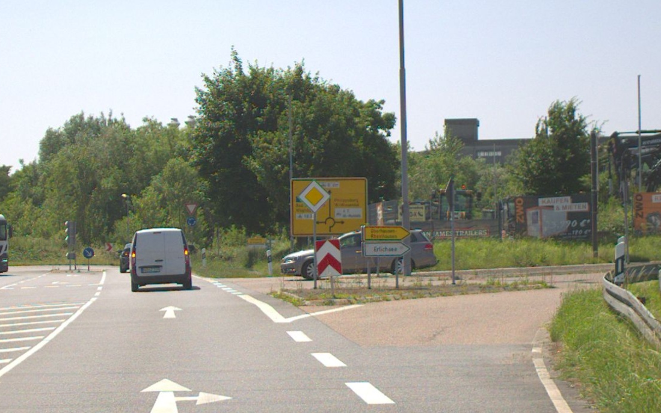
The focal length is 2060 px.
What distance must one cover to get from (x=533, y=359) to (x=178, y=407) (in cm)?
745

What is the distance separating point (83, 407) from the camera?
1861 cm

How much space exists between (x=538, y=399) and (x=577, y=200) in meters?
59.7

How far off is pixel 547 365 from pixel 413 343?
16.5 feet

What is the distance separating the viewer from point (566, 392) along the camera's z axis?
19413 millimetres

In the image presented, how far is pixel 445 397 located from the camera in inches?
747

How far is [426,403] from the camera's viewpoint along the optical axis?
18.4 metres

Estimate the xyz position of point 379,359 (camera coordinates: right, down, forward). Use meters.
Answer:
(0.60, 1.86, 25.27)

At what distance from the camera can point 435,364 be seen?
2402cm

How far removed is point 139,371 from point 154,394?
3458 mm

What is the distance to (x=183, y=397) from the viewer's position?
19316 mm

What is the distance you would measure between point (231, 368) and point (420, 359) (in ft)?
8.16

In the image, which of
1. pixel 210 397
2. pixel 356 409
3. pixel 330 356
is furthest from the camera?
pixel 330 356

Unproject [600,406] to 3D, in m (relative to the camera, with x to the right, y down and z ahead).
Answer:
(2.34, 1.72, 17.92)

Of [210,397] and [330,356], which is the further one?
[330,356]

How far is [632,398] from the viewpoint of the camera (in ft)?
56.3

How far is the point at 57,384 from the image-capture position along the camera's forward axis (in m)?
21.4

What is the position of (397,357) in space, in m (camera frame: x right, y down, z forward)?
(0.83, 1.85, 25.48)

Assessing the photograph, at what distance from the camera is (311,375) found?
22.4 metres

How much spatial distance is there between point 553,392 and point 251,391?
2.97 metres

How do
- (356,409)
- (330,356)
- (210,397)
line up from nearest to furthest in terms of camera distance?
(356,409) → (210,397) → (330,356)
